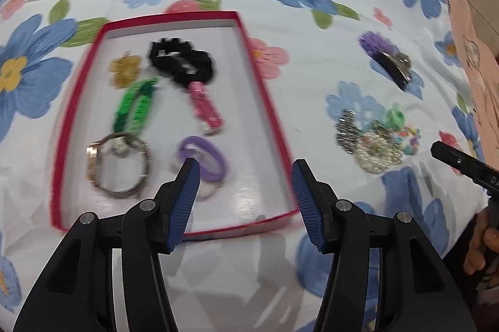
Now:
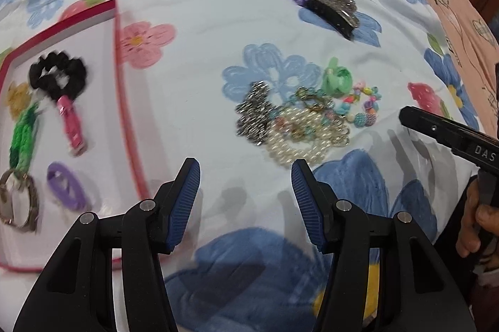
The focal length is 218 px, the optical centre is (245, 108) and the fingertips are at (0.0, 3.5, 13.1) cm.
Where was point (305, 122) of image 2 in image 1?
[378, 143]
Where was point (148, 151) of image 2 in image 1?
[287, 146]
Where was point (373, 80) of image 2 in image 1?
[416, 124]
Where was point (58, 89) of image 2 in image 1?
[184, 74]
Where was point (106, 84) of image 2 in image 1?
[236, 82]
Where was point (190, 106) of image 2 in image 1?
[305, 117]
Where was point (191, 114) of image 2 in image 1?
[307, 123]
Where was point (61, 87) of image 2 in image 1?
[188, 72]
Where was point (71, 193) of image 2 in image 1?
[213, 167]
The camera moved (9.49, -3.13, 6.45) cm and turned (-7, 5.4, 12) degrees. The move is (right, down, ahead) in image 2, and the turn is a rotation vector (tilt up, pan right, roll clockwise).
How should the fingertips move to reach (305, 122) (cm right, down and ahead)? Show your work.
Match in image 1: (378, 143)
Lens distortion: too large to triangulate
Depth by eye ≈ 19.1 cm
Right of the camera ≈ 5.5 cm
Down from the camera ≈ 1.2 cm
From the fingertips = (right, down, depth) − fingertips = (5.5, 1.2, 19.1) − (0.0, 3.5, 13.1) = (5.5, -2.3, 6.0) cm
Between the fingers? no
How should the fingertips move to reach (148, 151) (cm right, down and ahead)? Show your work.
Match in image 1: (287, 146)
Lens distortion: too large to triangulate
Depth by eye ≈ 16.1 cm
Right of the camera ≈ -7.8 cm
Down from the camera ≈ 3.5 cm
From the fingertips = (right, down, depth) − fingertips = (-7.8, 3.5, 16.1) − (0.0, 3.5, 13.1) = (-7.8, 0.0, 3.0) cm
Between the fingers? no
